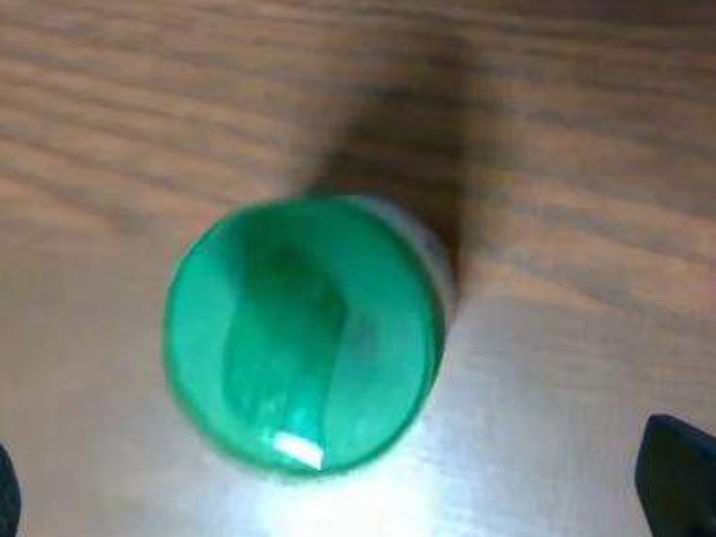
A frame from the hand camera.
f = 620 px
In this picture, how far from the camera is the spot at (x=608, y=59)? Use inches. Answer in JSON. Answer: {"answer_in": 7.8}
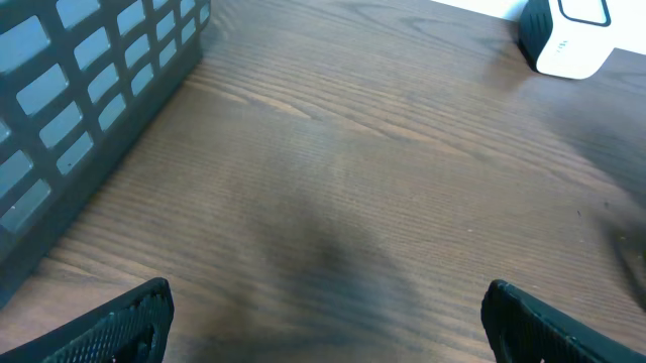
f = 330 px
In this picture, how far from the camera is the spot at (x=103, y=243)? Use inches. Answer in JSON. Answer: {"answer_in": 7.9}
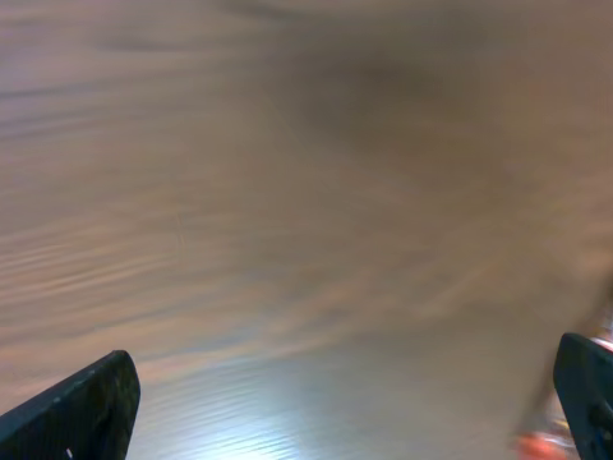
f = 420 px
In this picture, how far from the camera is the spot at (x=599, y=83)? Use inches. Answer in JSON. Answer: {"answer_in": 11.9}
